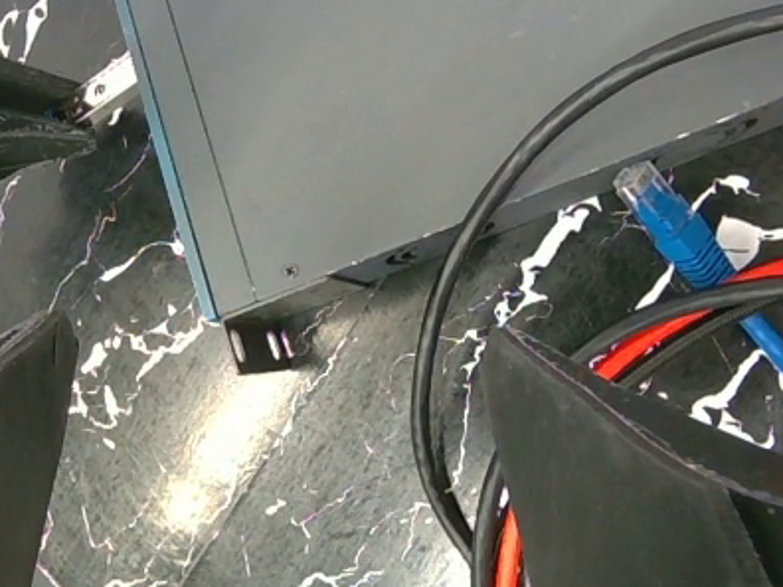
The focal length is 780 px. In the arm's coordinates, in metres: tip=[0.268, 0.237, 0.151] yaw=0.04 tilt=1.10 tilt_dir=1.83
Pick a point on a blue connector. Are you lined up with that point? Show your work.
Blue connector: at (677, 230)
Spot straight below the gripper: (410, 362)
Gap right in the picture: about 0.079 m
Gap up in the picture: about 0.036 m
Picture right, in the arm's axes = (cos(yaw), sin(yaw)) = (cos(0.04), sin(0.04)) = (0.999, 0.040)
Picture up, in the arm's axes = (-sin(yaw), cos(yaw)) = (-0.040, 0.999)
Move = gap right * picture right + gap up * picture up = 0.079 * (0.999, 0.040) + 0.036 * (-0.040, 0.999) = (0.077, 0.039) m
Goal = tip + move = (0.268, 0.237) + (0.077, 0.039) = (0.345, 0.276) m
Distance to move = sqrt(0.077^2 + 0.039^2) = 0.086 m
Lined up (within 0.02 m)? 0.086 >= 0.02, so no
